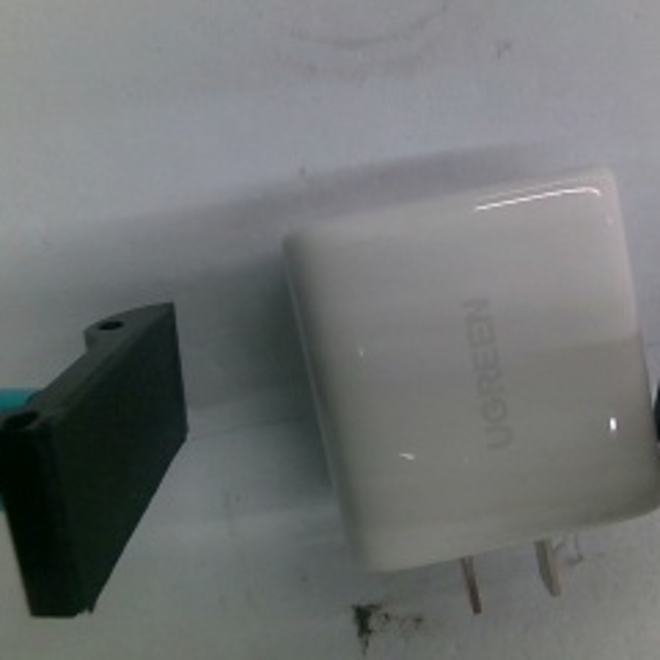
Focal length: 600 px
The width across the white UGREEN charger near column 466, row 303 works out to 4.3 cm.
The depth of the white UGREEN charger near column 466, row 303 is 7.5 cm.
